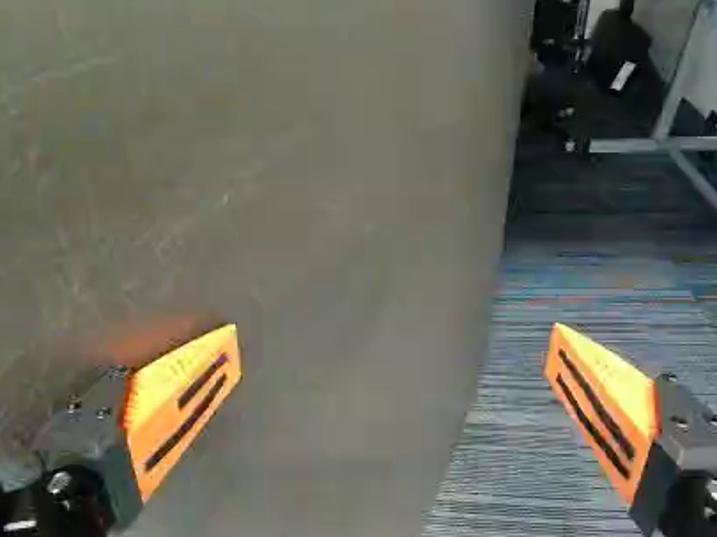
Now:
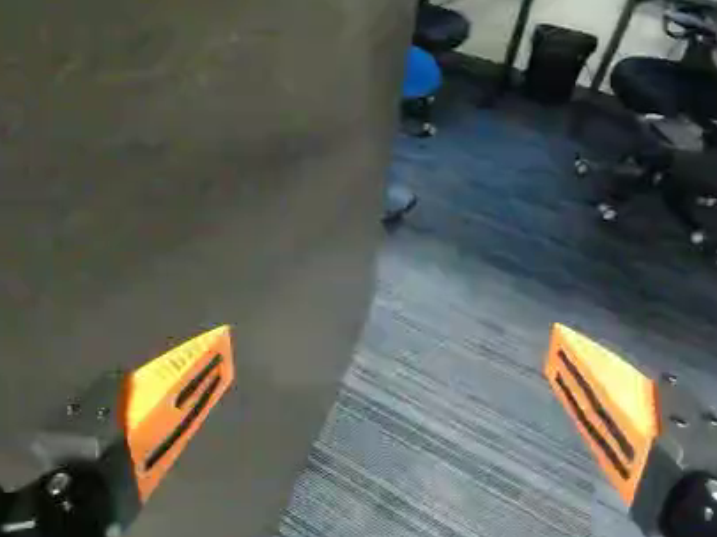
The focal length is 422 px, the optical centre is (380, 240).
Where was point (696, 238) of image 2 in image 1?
[569, 147]
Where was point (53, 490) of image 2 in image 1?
on the gripper
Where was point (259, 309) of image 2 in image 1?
hidden
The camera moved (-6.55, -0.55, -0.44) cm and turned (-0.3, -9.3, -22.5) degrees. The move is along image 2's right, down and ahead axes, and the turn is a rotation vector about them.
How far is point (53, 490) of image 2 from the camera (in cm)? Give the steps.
Match in image 1: it moves with the camera, so can't triangulate
Depth by eye ≈ 10.0 cm
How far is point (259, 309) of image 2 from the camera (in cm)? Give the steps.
Match in image 1: hidden, so can't triangulate
Depth by eye ≈ 41.4 cm
